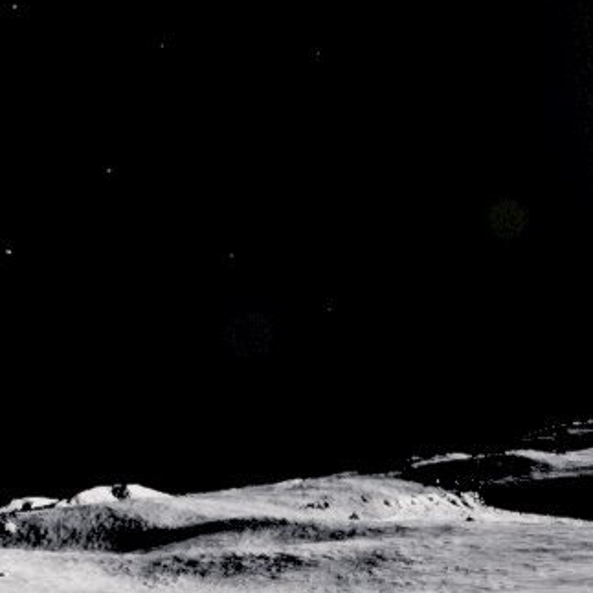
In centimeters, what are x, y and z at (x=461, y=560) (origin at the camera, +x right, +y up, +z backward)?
(1465, -2283, -4935)

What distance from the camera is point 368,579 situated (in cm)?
4576

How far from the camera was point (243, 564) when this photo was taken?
59578 mm

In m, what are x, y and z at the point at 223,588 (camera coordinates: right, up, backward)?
(-5.04, -23.51, -49.77)

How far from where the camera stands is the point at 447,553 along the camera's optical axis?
5375cm

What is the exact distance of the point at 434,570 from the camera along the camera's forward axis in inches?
1821

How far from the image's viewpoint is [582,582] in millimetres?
27321

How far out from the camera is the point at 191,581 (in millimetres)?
55335

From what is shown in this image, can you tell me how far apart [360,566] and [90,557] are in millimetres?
32672

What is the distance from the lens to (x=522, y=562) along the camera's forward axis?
44.3 metres

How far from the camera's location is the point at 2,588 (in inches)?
1713

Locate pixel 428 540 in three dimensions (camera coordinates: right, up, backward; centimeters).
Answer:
(1509, -2682, -6328)

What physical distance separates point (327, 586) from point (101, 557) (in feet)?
114

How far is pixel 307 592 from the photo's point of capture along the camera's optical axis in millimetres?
43484
